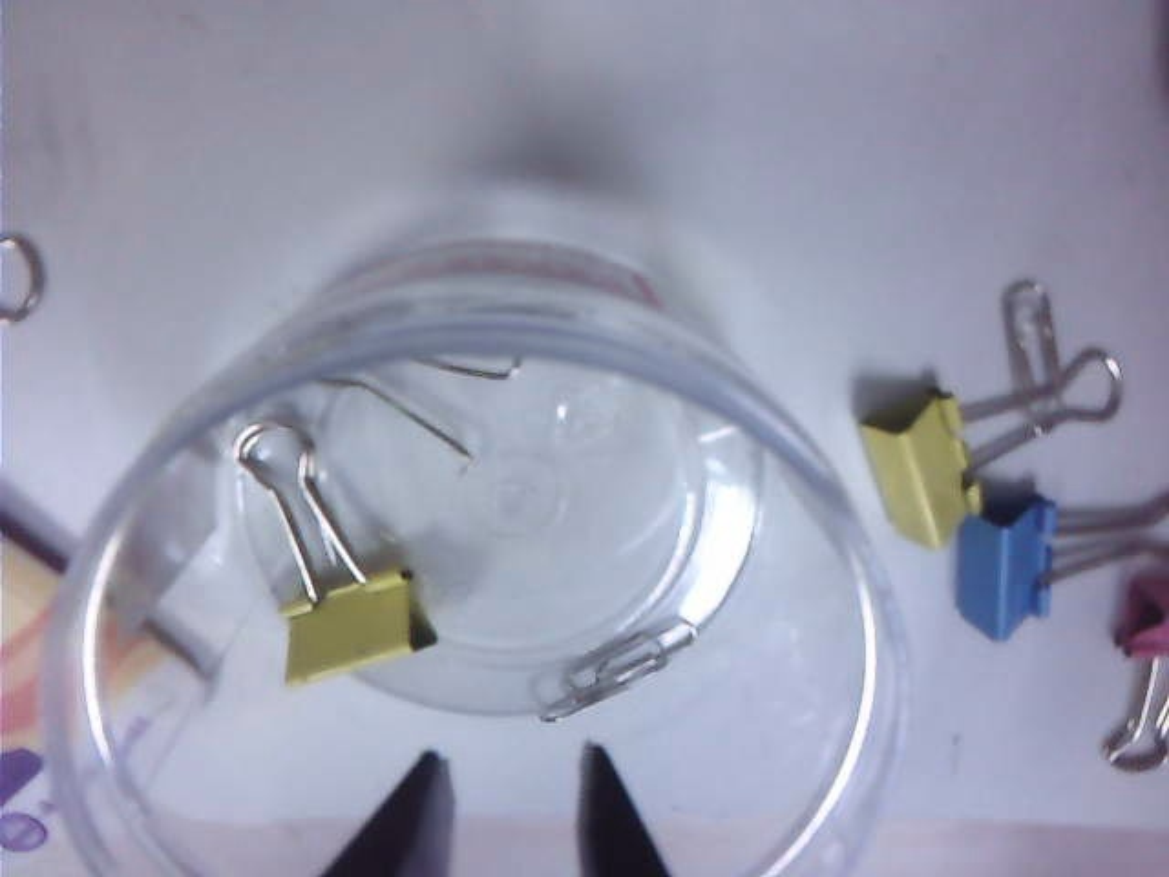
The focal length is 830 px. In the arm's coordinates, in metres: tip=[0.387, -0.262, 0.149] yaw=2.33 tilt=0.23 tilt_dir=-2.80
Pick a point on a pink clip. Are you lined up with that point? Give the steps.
Pink clip: pixel (1138, 631)
Where the gripper would land: (520, 538)
Offset right in the picture ≈ 0.126 m
Offset up in the picture ≈ -0.021 m
Picture right, in the arm's axes = (cos(yaw), sin(yaw)) = (cos(2.33), sin(2.33)) = (-0.688, 0.725)
Picture up, in the arm's axes = (-sin(yaw), cos(yaw)) = (-0.725, -0.688)
Move = offset right × picture right + offset up × picture up = 0.126 × (-0.688, 0.725) + (-0.021) × (-0.725, -0.688) = (-0.071, 0.106) m
Target = tip + move = (0.387, -0.262) + (-0.071, 0.106) = (0.316, -0.156) m
Distance to move = √((-0.071)² + 0.106²) = 0.128 m
Lined up (within 0.02 m)? 0.128 ≥ 0.02, so no
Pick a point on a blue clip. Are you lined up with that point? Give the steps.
Blue clip: pixel (1005, 547)
Where the gripper would land: (520, 538)
Offset right in the picture ≈ 0.090 m
Offset up in the picture ≈ 0.002 m
Picture right, in the arm's axes = (cos(yaw), sin(yaw)) = (cos(2.33), sin(2.33)) = (-0.688, 0.725)
Picture up, in the arm's axes = (-sin(yaw), cos(yaw)) = (-0.725, -0.688)
Move = offset right × picture right + offset up × picture up = 0.090 × (-0.688, 0.725) + 0.002 × (-0.725, -0.688) = (-0.063, 0.064) m
Target = tip + move = (0.387, -0.262) + (-0.063, 0.064) = (0.324, -0.198) m
Distance to move = √((-0.063)² + 0.064²) = 0.090 m
Lined up (within 0.02 m)? 0.090 ≥ 0.02, so no
